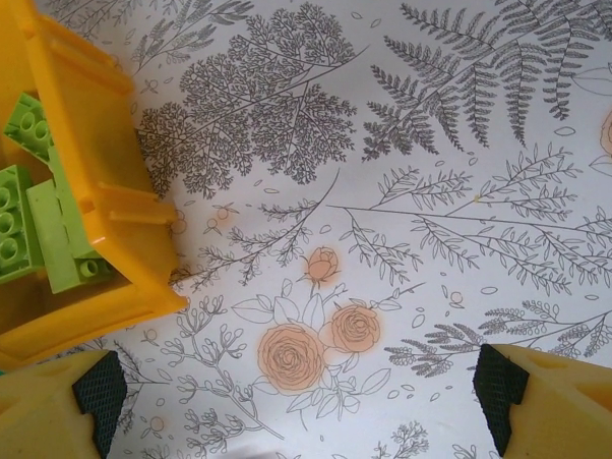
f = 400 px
### If this photo were mirrored horizontally, on which side of the lime green lego seen at (10, 247) would the gripper appear, right or left?
A: right B: left
B

### If the gripper shifted slightly right, as seen from its camera, would its distance to the lime green lego seen at (10, 247) become larger or smaller?
A: smaller B: larger
B

